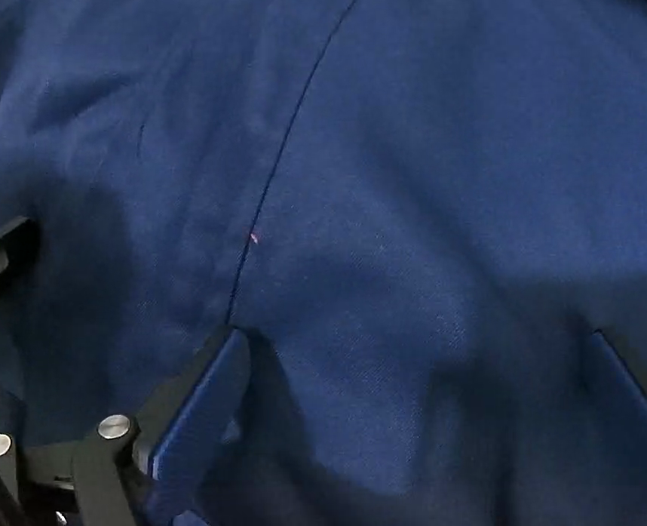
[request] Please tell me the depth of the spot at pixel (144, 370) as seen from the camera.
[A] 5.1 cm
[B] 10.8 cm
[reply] [B] 10.8 cm
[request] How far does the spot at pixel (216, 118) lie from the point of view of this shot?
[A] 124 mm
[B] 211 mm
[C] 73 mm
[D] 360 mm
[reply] [A] 124 mm
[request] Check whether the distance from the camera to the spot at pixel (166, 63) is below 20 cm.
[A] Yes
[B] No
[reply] [A] Yes
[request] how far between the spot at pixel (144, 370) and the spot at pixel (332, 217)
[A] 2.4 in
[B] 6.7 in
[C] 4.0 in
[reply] [A] 2.4 in
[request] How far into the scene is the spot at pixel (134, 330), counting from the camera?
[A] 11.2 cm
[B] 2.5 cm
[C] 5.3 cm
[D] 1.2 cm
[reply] [A] 11.2 cm
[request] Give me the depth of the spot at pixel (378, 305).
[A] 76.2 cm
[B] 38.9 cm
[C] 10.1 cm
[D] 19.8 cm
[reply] [C] 10.1 cm
